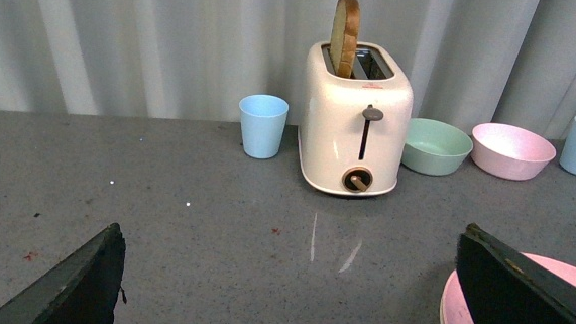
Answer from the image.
the toaster left/right from fingers ... right 4.6 in
the toaster depth along approach from fingertips ... 14.8 in
